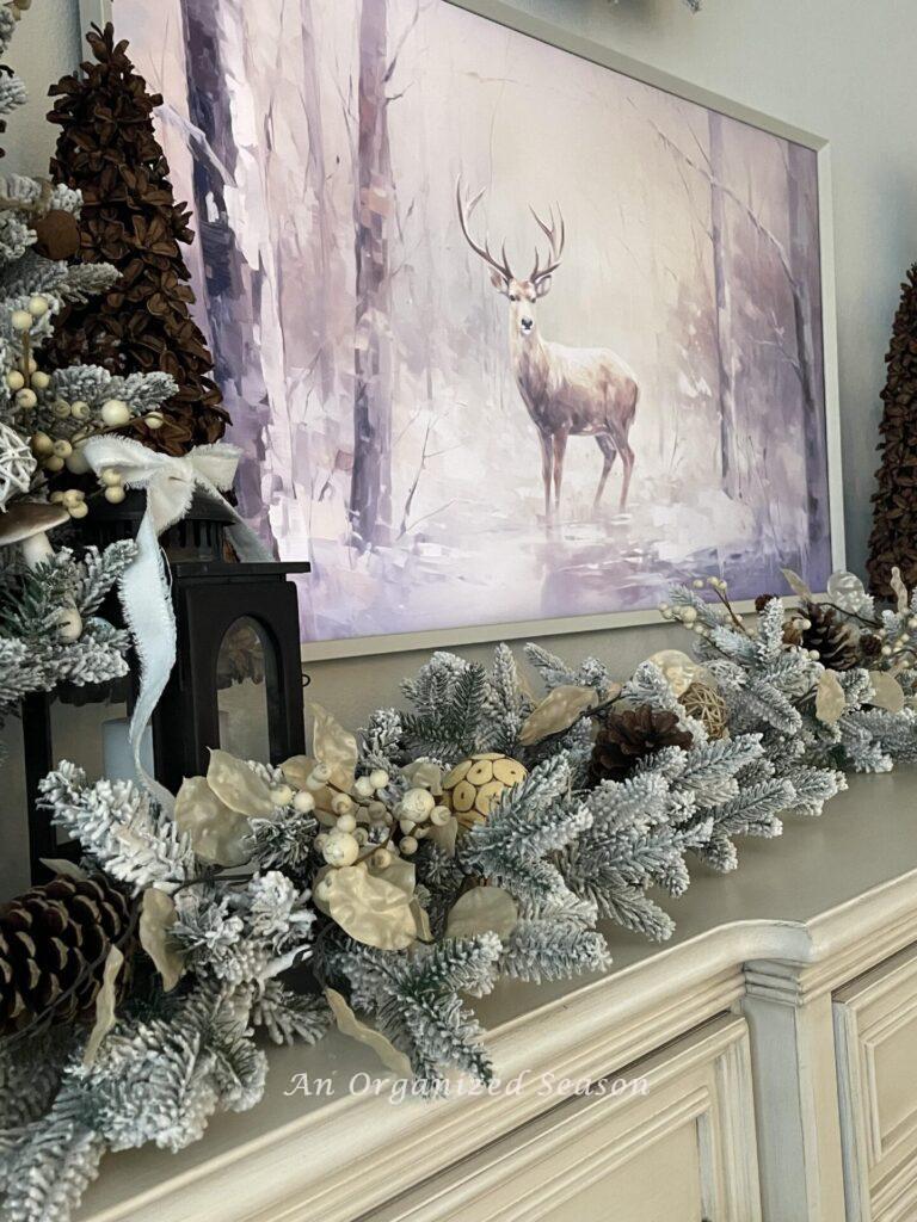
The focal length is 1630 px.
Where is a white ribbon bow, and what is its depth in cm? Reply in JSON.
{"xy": [149, 560], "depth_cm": 120.3}
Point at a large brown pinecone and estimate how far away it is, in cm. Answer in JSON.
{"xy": [632, 741], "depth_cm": 136.1}
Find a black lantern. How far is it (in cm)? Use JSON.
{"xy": [205, 665], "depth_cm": 122.3}
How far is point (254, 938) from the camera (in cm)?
108.0
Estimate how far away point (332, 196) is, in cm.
168.4
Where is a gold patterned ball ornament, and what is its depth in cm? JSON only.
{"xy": [479, 785], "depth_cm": 127.2}
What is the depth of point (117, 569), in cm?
119.9
